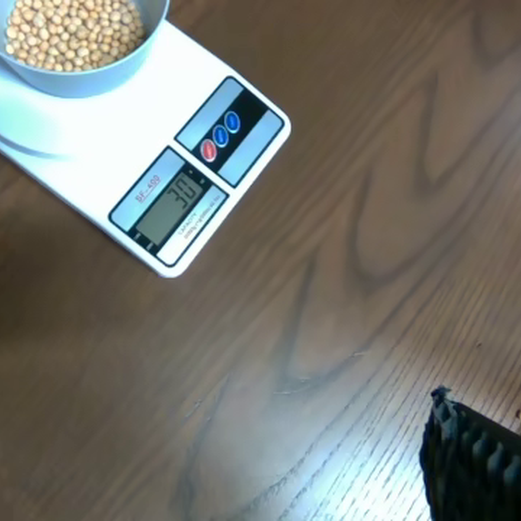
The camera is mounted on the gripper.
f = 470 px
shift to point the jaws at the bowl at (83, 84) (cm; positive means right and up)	-7, +4
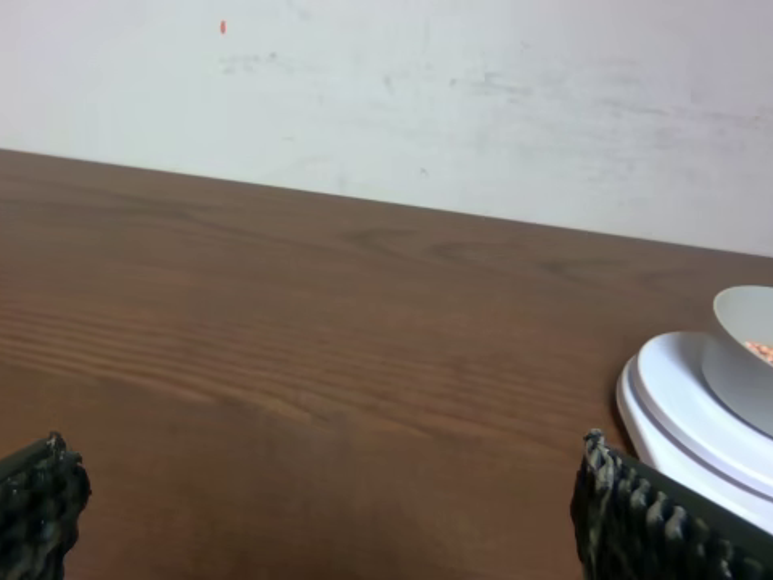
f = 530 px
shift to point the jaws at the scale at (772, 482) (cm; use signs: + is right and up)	+23, -14
